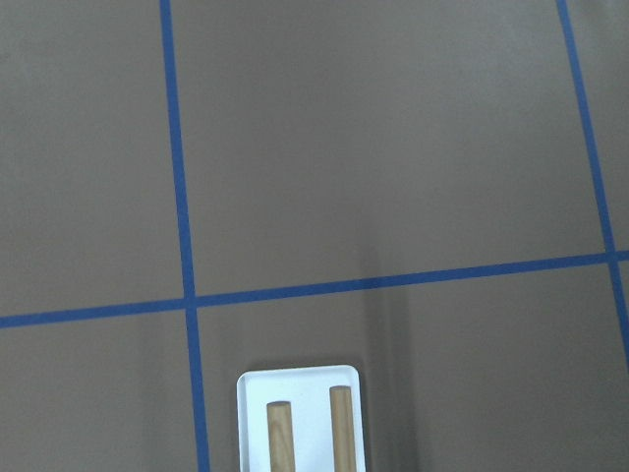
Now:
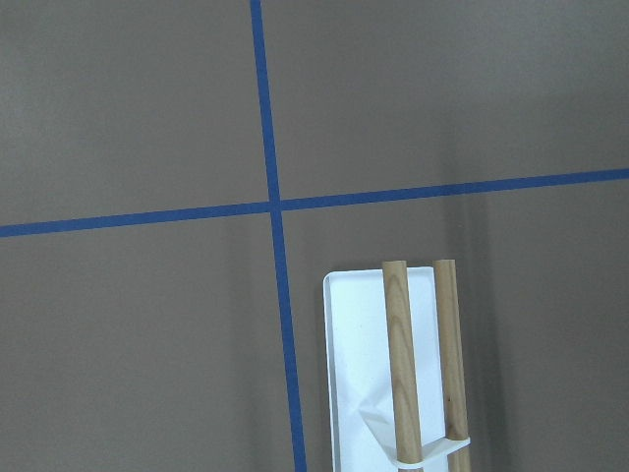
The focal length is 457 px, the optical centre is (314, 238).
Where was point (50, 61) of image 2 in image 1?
out of view
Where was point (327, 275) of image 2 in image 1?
[242, 375]
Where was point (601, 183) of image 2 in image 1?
[523, 274]
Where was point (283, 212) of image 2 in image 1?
[198, 309]
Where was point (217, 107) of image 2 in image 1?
[132, 200]
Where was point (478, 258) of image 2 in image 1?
[397, 353]
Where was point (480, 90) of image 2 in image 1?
[401, 181]
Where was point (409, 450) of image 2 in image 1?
out of view
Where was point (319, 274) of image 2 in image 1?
[235, 374]
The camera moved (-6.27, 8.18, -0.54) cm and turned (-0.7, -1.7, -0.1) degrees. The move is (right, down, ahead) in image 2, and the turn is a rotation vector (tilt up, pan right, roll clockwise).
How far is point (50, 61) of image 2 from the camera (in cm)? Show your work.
In image 1: out of view, so can't triangulate
Depth by eye ≈ 42.3 cm
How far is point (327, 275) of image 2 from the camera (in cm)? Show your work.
In image 1: (242, 375)
Lens distortion: small
Without the rotation = (242, 375) rotated by (0.7, 1.7, 0.1) degrees = (256, 368)
Disparity in y = 368 − 275 = 93 px
Pixels from centre = 368 − 238 = 130 px
Depth = (focal length × move down − pixels from centre × move ahead) ÷ disparity = (457 × 8.18 − 130 × (-0.54)) ÷ 93 = (3738.26 − (-70.2)) ÷ 93 = 3808.46 ÷ 93 = 41.0 cm
